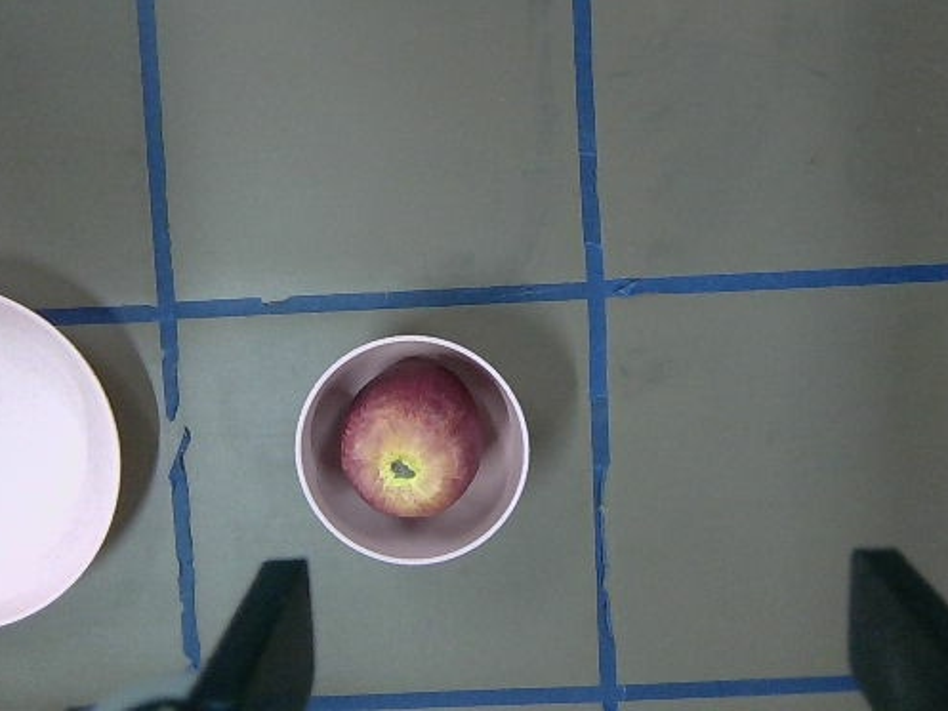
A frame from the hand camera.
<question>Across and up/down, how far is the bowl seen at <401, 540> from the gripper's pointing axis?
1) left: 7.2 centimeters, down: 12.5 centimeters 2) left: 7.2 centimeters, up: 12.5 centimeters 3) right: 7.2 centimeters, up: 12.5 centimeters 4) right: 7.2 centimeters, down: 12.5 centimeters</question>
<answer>1</answer>
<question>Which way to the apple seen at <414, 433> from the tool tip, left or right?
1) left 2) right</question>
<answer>1</answer>
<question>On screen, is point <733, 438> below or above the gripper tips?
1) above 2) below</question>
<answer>1</answer>
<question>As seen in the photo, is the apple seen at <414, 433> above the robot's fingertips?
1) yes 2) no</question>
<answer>1</answer>
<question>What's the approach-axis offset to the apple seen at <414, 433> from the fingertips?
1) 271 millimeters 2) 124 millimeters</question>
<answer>1</answer>
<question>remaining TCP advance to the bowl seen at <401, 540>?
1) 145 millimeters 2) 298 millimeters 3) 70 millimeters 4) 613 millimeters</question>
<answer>2</answer>
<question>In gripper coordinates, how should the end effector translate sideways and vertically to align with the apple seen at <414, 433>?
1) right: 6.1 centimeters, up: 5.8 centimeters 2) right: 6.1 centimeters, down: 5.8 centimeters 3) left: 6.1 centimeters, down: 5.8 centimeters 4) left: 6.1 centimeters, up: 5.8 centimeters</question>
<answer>3</answer>
